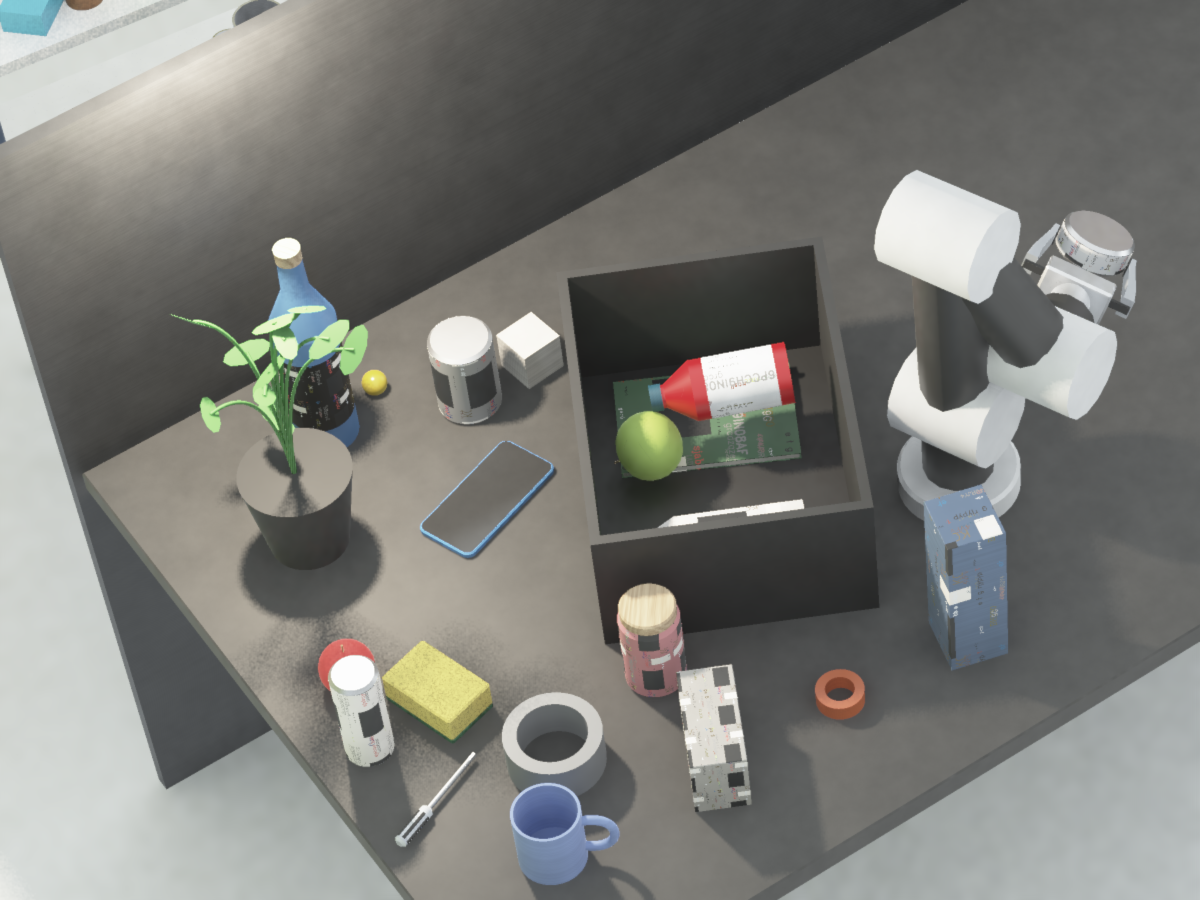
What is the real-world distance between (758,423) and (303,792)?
2.896ft

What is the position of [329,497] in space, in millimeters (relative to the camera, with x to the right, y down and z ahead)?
(-294, 52, 4160)

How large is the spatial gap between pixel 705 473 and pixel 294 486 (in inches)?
18.29

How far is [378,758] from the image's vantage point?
4049 mm

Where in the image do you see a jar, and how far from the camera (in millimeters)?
[651,640], 4007 millimeters

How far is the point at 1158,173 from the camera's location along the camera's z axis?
4526mm

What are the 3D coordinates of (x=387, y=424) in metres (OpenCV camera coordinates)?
(-0.243, -0.029, 4.378)

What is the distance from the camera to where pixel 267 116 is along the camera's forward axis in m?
4.198

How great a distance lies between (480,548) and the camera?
424.0cm

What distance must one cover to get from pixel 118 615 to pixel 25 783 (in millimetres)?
400

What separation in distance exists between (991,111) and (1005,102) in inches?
0.89

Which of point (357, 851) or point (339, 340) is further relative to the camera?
point (357, 851)

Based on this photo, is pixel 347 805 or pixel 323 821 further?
pixel 323 821

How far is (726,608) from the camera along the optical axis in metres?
4.114

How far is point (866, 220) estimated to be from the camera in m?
4.519

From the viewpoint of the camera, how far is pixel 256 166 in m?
4.237

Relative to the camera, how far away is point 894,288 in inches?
174.95

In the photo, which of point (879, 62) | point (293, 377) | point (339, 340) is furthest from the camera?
point (879, 62)

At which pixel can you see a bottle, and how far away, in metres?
(322, 376), 4.260 metres
